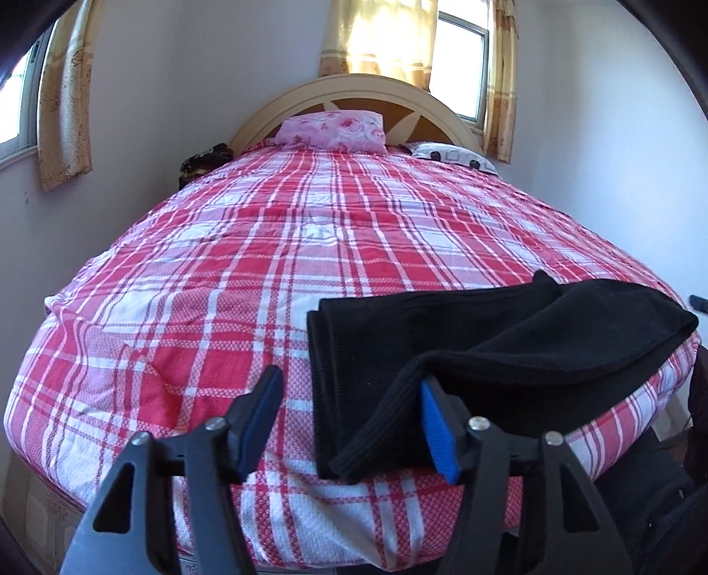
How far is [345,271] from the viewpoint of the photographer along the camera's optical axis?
10.11 inches

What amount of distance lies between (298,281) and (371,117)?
1361mm

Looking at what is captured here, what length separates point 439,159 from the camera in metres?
1.37

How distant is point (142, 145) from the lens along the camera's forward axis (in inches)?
41.45

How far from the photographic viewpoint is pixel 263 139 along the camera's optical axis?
4.908ft

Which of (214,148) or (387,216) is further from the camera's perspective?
(214,148)

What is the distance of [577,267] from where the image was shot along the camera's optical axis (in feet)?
1.13

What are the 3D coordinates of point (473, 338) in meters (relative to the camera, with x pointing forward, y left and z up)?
(0.179, -0.092, -0.027)

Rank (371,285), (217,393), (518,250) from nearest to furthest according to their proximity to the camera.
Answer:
1. (217,393)
2. (371,285)
3. (518,250)

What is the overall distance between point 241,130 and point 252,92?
0.29 metres

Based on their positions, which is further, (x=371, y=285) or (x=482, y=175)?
(x=482, y=175)

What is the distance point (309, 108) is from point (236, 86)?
547 millimetres

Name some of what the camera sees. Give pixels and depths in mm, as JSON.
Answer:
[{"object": "white patterned pillow", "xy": [456, 157], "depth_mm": 1370}, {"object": "black pants", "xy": [465, 336], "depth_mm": 179}, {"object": "red plaid bed", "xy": [266, 266], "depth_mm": 250}, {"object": "curved headboard", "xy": [354, 91], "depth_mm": 1373}, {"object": "pink flowered pillow", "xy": [336, 131], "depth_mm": 1136}]

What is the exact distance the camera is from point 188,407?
13.0cm

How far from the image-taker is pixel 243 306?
0.20 metres

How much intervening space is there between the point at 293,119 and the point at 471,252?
1.31 meters

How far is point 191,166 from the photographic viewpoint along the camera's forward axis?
3.999 ft

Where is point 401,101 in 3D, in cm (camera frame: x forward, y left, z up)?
(142.9, -37.1, 134.8)
